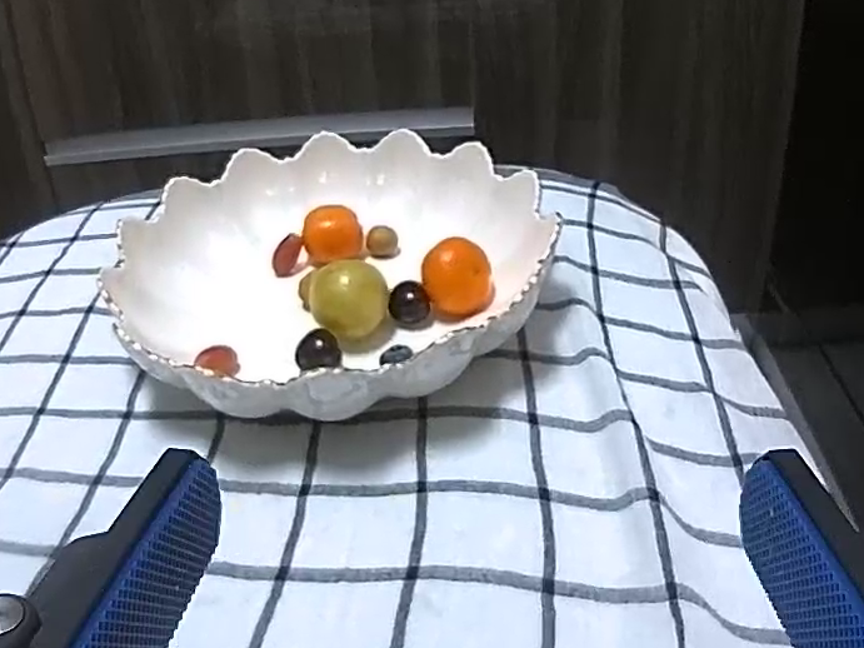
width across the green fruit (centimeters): 4.6
